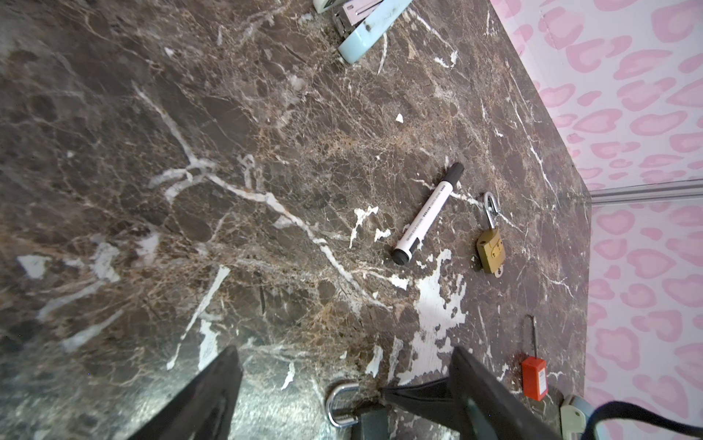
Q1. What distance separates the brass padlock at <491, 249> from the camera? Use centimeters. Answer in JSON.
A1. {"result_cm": 30.9}

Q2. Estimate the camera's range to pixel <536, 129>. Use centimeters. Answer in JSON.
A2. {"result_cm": 46.5}

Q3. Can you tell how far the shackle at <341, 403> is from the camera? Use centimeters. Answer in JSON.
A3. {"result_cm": 19.2}

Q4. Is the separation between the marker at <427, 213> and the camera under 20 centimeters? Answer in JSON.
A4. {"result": false}

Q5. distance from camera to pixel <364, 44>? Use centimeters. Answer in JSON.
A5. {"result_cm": 18.8}

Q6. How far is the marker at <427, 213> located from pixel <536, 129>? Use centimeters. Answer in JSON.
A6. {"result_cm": 39.3}

